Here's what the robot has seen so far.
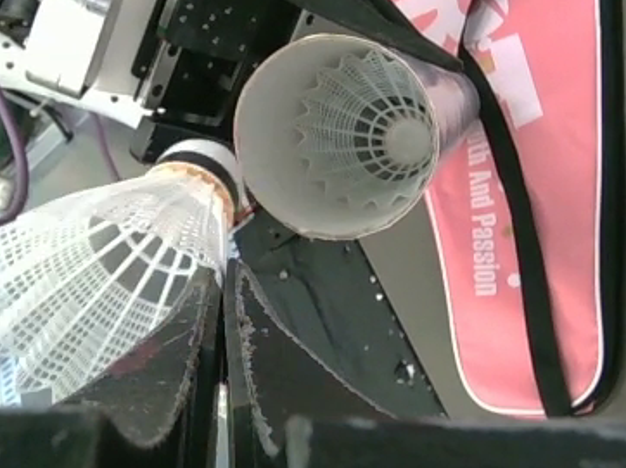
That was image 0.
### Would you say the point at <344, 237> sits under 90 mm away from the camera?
no

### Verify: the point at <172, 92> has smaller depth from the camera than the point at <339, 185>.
no

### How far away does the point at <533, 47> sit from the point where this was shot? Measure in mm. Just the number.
565

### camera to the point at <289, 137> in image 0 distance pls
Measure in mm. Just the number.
244

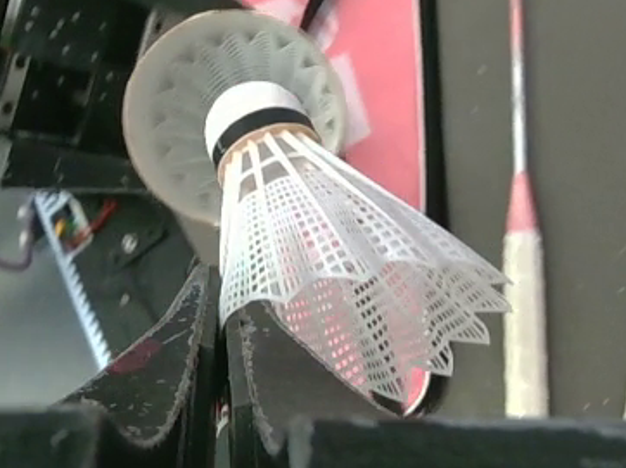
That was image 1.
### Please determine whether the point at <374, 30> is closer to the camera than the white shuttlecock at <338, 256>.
no

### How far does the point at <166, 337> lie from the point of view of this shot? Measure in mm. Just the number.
99

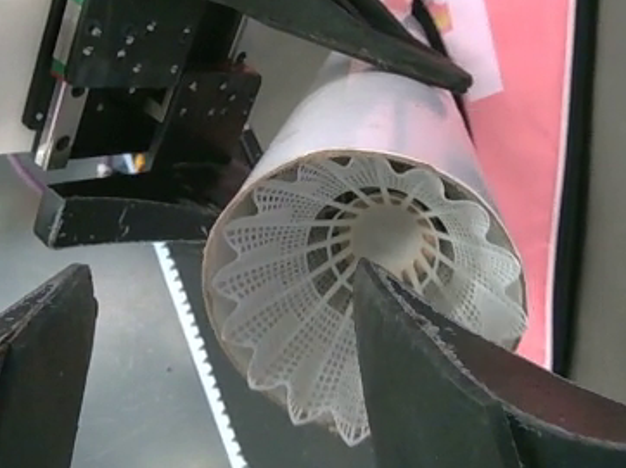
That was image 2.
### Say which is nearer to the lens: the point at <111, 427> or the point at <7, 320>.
point at <7, 320>

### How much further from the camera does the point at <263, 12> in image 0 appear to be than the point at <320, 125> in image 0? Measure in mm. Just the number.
56

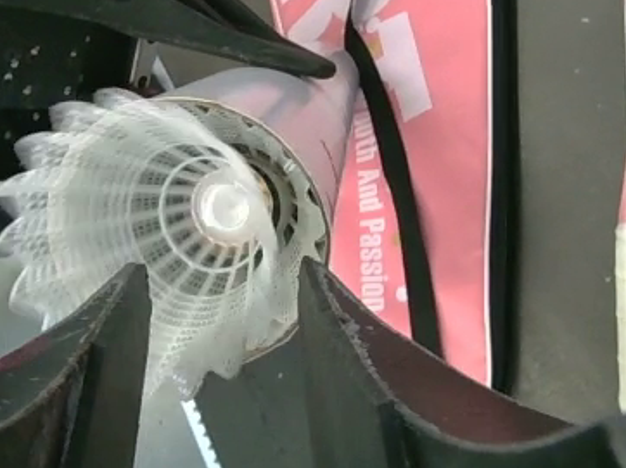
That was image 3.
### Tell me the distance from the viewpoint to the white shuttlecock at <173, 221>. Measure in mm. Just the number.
175

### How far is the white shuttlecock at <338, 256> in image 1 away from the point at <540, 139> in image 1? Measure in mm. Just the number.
426

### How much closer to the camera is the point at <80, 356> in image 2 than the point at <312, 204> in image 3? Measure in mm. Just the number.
25

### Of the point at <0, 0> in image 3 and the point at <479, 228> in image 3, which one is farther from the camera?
point at <479, 228> in image 3

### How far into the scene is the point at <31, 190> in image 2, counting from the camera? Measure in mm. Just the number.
683

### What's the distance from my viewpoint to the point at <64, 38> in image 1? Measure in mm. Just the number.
270

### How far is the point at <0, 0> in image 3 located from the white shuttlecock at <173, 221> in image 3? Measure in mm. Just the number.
96

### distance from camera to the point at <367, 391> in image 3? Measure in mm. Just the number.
83

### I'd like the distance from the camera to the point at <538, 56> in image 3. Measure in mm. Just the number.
463

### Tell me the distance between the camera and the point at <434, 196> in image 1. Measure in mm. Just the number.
530

